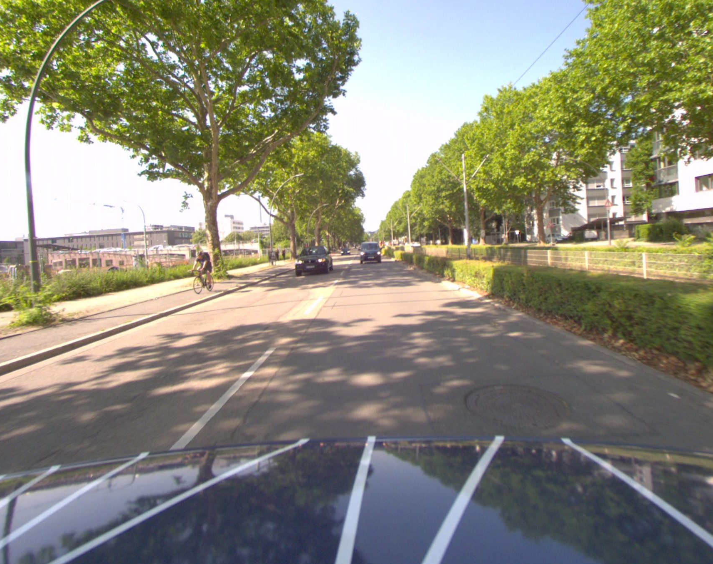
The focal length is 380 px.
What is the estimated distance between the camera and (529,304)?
7.30 metres

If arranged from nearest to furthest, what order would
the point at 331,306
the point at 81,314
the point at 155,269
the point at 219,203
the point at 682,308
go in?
1. the point at 682,308
2. the point at 331,306
3. the point at 81,314
4. the point at 219,203
5. the point at 155,269

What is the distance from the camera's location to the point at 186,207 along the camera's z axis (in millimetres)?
21909

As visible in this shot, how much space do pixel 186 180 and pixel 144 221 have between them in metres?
3.40

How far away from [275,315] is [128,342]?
3.21 m

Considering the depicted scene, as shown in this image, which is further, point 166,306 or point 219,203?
point 219,203

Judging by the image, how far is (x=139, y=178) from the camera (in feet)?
57.3

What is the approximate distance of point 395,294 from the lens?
39.5ft

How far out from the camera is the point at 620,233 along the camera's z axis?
41310mm

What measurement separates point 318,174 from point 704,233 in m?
33.5

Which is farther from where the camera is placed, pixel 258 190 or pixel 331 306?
pixel 258 190

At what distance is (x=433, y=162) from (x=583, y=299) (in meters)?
68.4

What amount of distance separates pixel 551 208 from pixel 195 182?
205ft

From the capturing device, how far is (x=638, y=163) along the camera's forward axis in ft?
178

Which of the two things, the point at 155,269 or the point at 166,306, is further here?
the point at 155,269

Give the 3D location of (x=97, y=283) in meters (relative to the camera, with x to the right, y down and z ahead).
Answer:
(-11.04, 0.01, 16.75)

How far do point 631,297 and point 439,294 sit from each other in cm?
704

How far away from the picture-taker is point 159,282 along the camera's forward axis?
21138mm

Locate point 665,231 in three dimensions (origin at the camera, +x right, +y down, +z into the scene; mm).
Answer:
(26271, -4326, 30738)

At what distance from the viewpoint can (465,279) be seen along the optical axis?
12.0 metres

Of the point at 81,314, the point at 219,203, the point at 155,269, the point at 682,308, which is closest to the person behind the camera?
the point at 682,308

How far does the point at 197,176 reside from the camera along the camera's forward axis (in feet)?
76.0

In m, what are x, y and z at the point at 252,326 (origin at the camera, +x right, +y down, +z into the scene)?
(-2.32, 0.98, 8.77)
